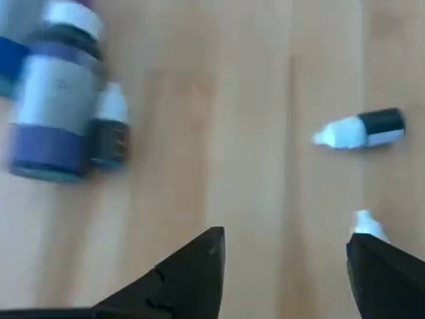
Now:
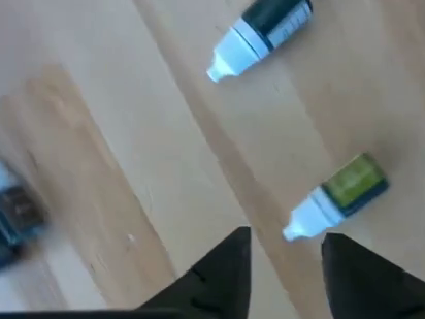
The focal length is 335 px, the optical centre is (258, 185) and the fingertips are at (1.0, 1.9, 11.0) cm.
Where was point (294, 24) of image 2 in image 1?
[388, 138]
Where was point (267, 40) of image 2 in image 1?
[368, 138]
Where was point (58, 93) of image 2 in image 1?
[201, 90]
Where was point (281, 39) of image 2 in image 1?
[376, 142]
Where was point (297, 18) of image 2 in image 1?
[392, 135]
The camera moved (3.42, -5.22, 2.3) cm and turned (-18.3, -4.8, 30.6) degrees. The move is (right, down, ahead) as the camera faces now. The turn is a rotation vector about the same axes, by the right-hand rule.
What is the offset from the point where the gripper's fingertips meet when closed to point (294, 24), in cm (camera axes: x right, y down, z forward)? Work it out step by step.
In image 1: (388, 138)
Lens distortion: small
With the camera's turn undone = (388, 138) rotated by (18.3, 4.8, -30.6) degrees = (360, -62)
Disparity in y = -62 − 24 = -86 px
Pixels from centre = -62 − 185 = -247 px
Depth = (focal length × move down − pixels from centre × move ahead) ÷ disparity = (335 × (-5.22) − (-247) × 2.3) ÷ (-86) = (-1748.7 − (-568.1)) ÷ (-86) = -1180.6 ÷ (-86) = 13.7 cm
Right of the camera = (x − centre x) × depth ÷ focal length = (294 − 258) × 13.7 ÷ 335 = 1.5 cm
Down from the camera = (y − centre y) × depth ÷ focal length = (24 − 185) × 13.7 ÷ 335 = -6.6 cm
From the fingertips = (right, down, depth) − fingertips = (1.5, -6.6, 13.7) − (1.0, 1.9, 11.0) = (0.5, -8.5, 2.7) cm
Between the fingers? no
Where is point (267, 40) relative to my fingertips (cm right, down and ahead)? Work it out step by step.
In image 1: (368, 138)
Lens distortion: small
With the camera's turn undone = (368, 138) rotated by (18.3, 4.8, -30.6) degrees = (339, -48)
Disparity in y = -48 − 40 = -88 px
Pixels from centre = -48 − 185 = -233 px
Depth = (focal length × move down − pixels from centre × move ahead) ÷ disparity = (335 × (-5.22) − (-233) × 2.3) ÷ (-88) = (-1748.7 − (-535.9)) ÷ (-88) = -1212.8 ÷ (-88) = 13.8 cm
Right of the camera = (x − centre x) × depth ÷ focal length = (267 − 258) × 13.8 ÷ 335 = 0.4 cm
Down from the camera = (y − centre y) × depth ÷ focal length = (40 − 185) × 13.8 ÷ 335 = -6.0 cm
From the fingertips = (right, down, depth) − fingertips = (0.4, -6.0, 13.8) − (1.0, 1.9, 11.0) = (-0.6, -7.9, 2.8) cm
Between the fingers? no
